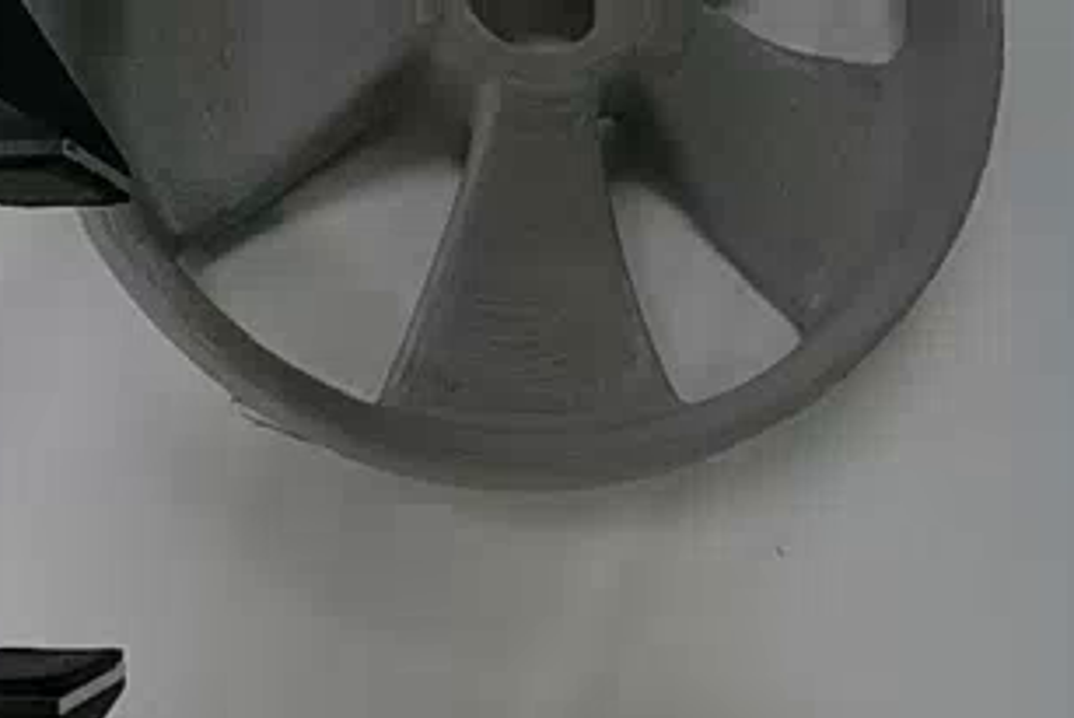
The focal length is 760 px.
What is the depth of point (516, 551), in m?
0.246
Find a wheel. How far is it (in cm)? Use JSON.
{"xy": [816, 152], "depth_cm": 24.8}
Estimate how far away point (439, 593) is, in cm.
24.2
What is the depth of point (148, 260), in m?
0.201
